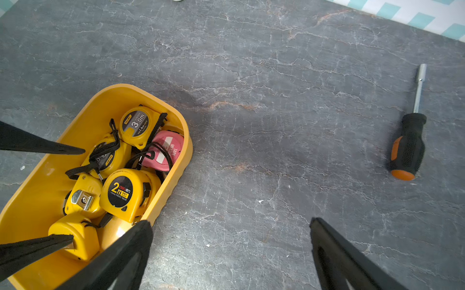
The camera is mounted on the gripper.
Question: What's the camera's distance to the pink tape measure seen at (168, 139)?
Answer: 25.3 centimeters

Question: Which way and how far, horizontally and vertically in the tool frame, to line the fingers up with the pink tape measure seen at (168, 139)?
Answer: Left by 9.6 centimeters and down by 2.4 centimeters

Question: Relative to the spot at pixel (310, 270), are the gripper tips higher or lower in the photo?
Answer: Higher

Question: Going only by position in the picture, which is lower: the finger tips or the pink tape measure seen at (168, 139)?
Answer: The finger tips

